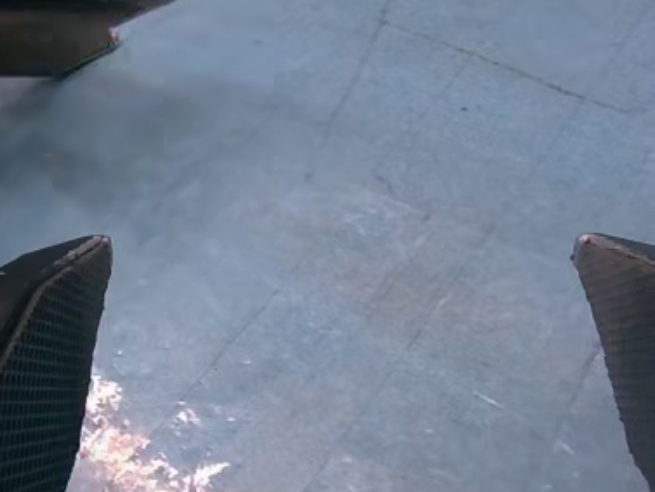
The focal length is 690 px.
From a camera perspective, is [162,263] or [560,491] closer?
[560,491]

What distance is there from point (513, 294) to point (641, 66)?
8.3cm

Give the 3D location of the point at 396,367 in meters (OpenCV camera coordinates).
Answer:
(0.014, 0.026, 0.151)

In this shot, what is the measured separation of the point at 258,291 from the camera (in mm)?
170

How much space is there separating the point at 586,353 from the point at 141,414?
9.4 cm

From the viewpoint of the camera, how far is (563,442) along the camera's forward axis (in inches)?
5.29

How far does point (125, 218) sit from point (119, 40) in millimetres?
106

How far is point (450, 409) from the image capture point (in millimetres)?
143

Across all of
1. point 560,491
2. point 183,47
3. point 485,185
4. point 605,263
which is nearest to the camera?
point 605,263

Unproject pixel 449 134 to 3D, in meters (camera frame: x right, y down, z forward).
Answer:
(0.033, -0.031, 0.192)

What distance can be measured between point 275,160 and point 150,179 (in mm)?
39

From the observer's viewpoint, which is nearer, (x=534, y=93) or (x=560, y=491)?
(x=560, y=491)

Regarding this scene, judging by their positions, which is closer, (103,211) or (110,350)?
(110,350)

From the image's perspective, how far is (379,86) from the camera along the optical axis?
212 millimetres

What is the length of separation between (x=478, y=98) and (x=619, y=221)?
0.185ft

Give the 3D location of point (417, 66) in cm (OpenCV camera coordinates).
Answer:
(2.8, -5.6, 21.4)

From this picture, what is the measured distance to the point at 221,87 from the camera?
0.229 metres

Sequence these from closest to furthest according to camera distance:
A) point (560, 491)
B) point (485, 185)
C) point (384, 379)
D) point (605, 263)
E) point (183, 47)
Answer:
point (605, 263) → point (560, 491) → point (384, 379) → point (485, 185) → point (183, 47)

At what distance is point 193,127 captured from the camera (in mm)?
217

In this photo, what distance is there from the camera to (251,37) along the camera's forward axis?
0.246 meters

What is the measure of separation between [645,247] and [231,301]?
0.100 meters

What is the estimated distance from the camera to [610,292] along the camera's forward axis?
9.9cm

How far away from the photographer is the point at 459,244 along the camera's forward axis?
0.553 feet
